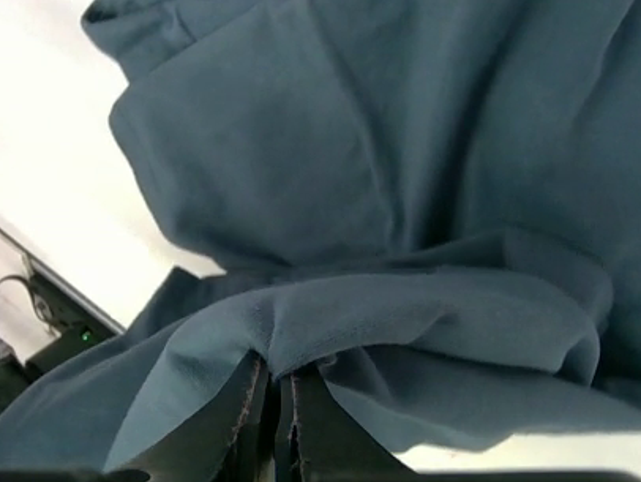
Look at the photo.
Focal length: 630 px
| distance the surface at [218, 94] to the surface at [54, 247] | 34 cm |
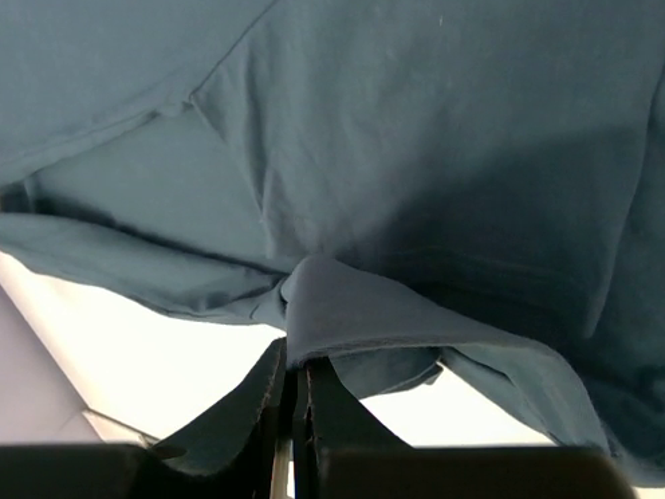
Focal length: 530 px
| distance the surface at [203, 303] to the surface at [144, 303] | 8 cm |
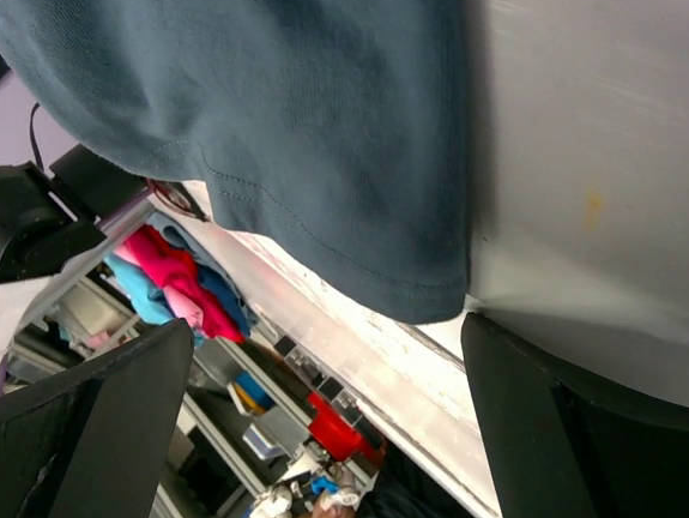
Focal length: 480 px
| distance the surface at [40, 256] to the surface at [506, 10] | 41 cm |
